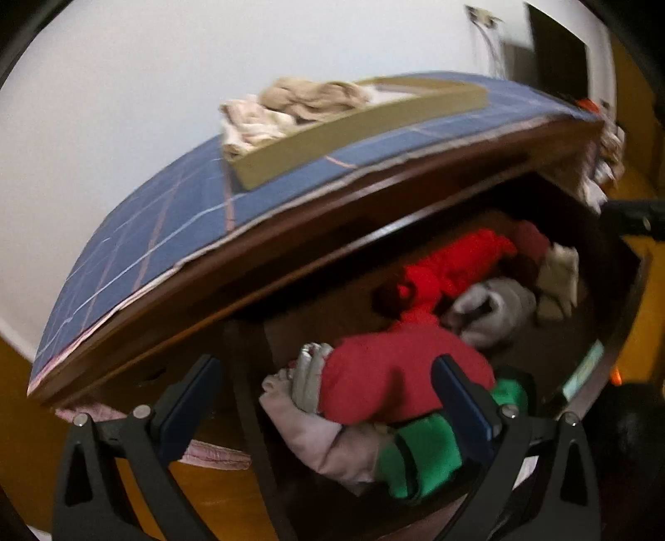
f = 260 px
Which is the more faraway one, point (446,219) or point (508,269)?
point (446,219)
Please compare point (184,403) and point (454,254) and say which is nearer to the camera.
point (184,403)
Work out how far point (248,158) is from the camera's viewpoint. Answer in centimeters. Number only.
16.6
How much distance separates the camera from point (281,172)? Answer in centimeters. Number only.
18.4
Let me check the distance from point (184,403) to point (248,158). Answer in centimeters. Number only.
16.4
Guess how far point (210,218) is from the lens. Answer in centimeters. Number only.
17.4
